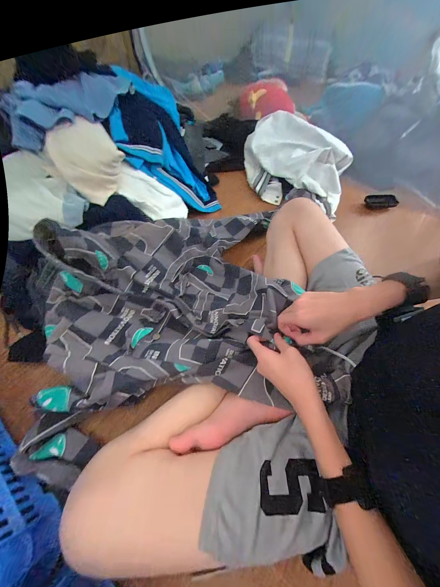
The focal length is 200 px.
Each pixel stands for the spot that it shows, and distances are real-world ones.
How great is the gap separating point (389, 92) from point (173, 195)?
51.30 inches

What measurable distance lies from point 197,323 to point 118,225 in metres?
0.28

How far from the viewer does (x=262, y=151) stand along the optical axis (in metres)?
0.81

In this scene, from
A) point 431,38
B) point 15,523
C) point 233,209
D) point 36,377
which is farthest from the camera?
point 431,38

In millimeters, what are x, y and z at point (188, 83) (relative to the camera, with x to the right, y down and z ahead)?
(-193, -1304, 1274)

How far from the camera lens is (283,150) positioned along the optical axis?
0.78 metres

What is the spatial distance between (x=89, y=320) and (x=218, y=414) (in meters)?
0.29

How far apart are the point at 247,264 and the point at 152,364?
0.35 metres

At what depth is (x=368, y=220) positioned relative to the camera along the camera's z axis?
0.78 m

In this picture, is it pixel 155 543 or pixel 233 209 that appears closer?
pixel 155 543

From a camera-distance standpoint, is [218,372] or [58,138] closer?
[218,372]

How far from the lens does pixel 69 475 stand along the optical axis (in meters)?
0.32

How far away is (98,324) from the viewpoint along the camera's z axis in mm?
390

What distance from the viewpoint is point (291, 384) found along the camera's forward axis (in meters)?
0.32

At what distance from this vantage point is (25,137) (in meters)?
0.47

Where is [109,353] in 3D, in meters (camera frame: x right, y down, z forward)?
(-0.207, 0.112, 0.384)

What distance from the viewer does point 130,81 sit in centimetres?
58.3

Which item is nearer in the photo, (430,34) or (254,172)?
(254,172)

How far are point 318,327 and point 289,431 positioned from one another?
166 mm

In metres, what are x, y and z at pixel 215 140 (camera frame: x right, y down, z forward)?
(-0.020, -0.665, 0.889)

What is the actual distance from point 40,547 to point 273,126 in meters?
1.19

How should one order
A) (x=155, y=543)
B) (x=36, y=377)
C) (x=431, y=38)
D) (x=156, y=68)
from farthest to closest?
(x=431, y=38), (x=156, y=68), (x=36, y=377), (x=155, y=543)

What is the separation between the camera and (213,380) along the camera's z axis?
0.36 meters
